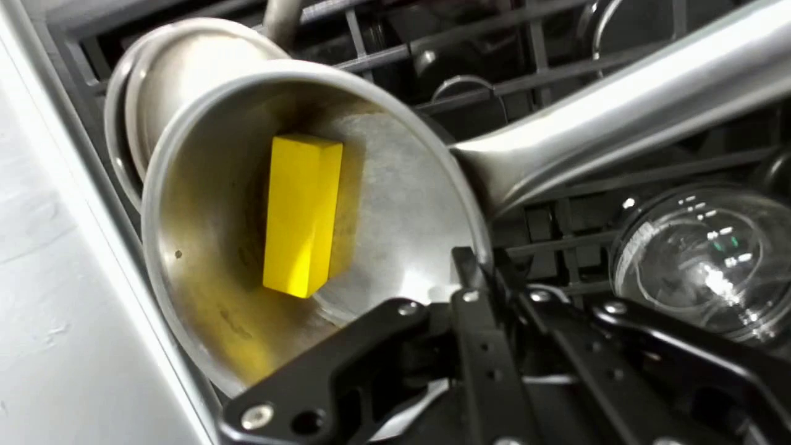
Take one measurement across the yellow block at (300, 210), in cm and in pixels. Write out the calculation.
True size ~ 8.2 cm
Opposite edges: (292, 295), (308, 137)
Apparent size = sqrt((308 - 292)**2 + (295 - 137)**2) = 159 px
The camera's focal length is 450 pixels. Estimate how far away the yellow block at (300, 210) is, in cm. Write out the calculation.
Depth = focal length * true size / apparent size = 450 * 8.2 / 159 = 23.2 cm
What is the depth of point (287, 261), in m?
0.229
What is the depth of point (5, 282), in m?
0.465
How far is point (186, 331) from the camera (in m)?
0.204
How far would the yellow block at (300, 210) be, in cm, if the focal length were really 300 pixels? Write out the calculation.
Depth = focal length * true size / apparent size = 300 * 8.2 / 159 = 15.5 cm
